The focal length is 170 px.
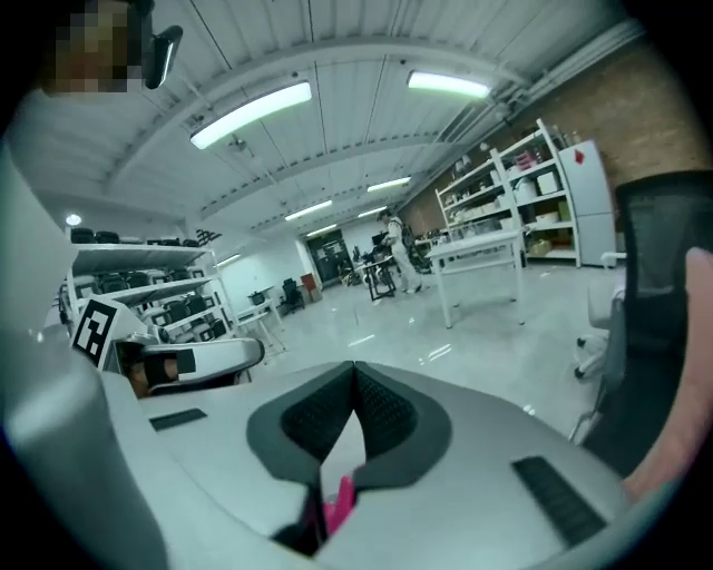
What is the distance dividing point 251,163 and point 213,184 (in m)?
0.734

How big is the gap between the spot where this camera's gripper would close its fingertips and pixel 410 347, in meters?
1.608

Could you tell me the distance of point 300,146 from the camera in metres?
2.080

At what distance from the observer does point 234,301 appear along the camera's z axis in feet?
16.209

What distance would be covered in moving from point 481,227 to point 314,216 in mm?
4487

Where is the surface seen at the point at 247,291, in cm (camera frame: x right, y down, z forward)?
(-365.9, 30.6, 499.5)

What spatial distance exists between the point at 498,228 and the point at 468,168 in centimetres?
139.5

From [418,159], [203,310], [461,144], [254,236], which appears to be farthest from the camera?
[254,236]

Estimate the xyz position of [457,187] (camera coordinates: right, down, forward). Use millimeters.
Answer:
(2277, -2172, 3239)

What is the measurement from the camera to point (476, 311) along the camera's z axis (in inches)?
64.38

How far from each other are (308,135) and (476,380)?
3.280 metres

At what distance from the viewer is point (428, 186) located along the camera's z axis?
15.401 ft

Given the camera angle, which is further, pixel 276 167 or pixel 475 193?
pixel 475 193

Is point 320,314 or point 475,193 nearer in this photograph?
point 475,193

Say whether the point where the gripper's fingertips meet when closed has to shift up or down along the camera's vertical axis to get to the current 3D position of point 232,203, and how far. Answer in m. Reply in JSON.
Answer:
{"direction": "up", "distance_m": 1.481}

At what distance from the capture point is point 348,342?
6.824ft

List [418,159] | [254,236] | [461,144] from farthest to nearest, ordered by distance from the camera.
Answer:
[254,236], [418,159], [461,144]

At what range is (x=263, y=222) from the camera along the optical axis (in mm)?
4400

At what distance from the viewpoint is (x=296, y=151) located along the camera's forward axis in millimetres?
2186

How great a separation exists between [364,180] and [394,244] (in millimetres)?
2472

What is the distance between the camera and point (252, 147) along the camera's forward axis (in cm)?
168.9

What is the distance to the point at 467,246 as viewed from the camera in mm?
1233

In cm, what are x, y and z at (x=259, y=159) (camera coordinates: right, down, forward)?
(-132.0, -163.0, 175.3)

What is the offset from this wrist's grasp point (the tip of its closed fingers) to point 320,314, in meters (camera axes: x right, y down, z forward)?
(-0.884, 0.715, 3.752)

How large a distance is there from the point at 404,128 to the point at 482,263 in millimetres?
2723

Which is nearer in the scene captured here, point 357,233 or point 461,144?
point 461,144

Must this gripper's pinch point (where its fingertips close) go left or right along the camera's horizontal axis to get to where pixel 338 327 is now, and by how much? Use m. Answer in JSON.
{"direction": "left", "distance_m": 0.322}
